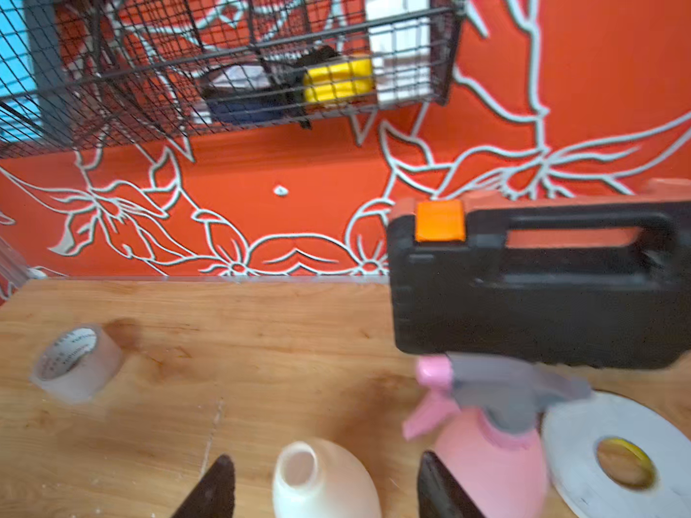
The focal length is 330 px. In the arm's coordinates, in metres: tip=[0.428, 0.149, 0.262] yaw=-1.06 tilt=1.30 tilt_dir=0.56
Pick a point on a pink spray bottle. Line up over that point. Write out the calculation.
Pink spray bottle: pixel (488, 390)
Spot straight below the gripper: below the image
Offset right in the image: about 0.071 m
Offset up in the image: about 0.052 m
Image right, in the arm's axes = (cos(yaw), sin(yaw)) = (cos(-1.06), sin(-1.06)) = (0.489, -0.872)
Image up, in the arm's axes = (-sin(yaw), cos(yaw)) = (0.872, 0.489)
Move = offset right * image right + offset up * image up = 0.071 * (0.489, -0.872) + 0.052 * (0.872, 0.489) = (0.080, -0.036) m
New position = tip + move = (0.428, 0.149) + (0.080, -0.036) = (0.508, 0.113) m
Distance to move = sqrt(0.080^2 + (-0.036)^2) = 0.088 m
Lined up already (within 0.02 m)? 0.088 >= 0.02, so no
